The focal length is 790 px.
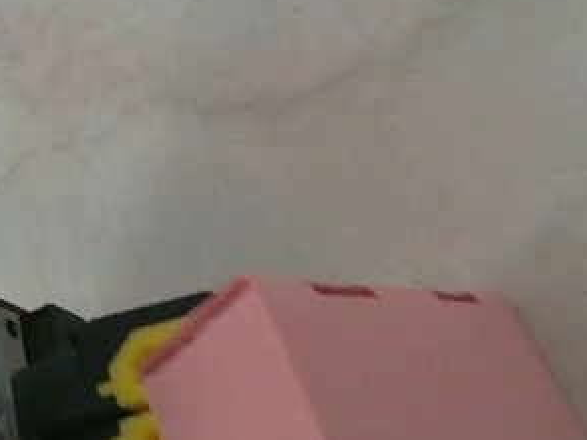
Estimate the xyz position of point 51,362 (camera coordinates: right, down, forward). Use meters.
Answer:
(-0.064, 0.038, 0.205)

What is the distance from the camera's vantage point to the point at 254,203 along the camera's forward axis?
31.2 cm

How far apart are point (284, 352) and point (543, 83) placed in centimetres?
11.7

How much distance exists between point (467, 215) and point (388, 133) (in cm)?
4.1

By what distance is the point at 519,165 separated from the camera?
22.1 cm

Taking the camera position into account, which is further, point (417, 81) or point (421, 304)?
point (417, 81)

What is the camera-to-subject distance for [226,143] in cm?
32.7

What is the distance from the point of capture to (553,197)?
0.698ft

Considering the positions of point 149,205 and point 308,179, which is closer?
point 308,179

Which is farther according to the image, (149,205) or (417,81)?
(149,205)

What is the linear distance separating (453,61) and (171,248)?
0.555 ft

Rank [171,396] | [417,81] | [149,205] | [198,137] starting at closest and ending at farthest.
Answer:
[171,396], [417,81], [198,137], [149,205]

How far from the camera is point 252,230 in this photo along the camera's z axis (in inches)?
12.34

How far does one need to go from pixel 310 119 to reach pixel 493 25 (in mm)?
80

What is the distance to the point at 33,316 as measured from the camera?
0.789 ft

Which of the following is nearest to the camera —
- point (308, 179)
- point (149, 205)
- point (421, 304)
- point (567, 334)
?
point (421, 304)

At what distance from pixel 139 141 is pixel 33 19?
160 mm

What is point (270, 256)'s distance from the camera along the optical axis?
0.304m

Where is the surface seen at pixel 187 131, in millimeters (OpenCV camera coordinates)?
(-47, -39, 349)

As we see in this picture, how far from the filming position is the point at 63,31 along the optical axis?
452 millimetres

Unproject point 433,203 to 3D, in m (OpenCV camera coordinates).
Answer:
(0.043, -0.005, 0.244)

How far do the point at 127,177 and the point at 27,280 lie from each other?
0.144m

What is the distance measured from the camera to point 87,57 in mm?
426
